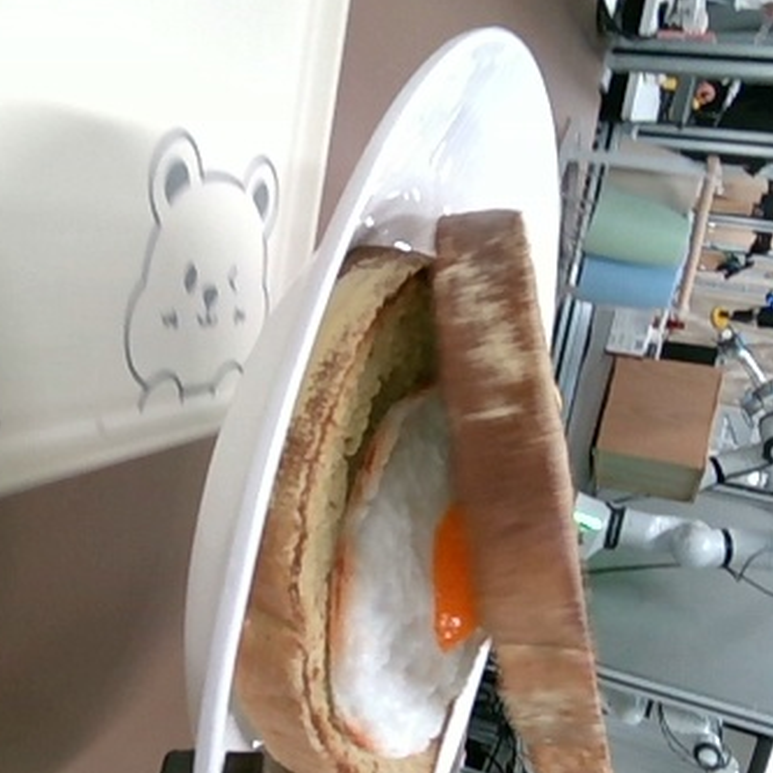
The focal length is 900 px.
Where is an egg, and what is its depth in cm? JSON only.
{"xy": [405, 653], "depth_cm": 18.3}
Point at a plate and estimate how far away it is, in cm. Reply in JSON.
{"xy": [465, 140], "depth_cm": 20.8}
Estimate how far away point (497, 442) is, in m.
0.159
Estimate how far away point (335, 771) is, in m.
0.181
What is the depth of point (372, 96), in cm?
47.7
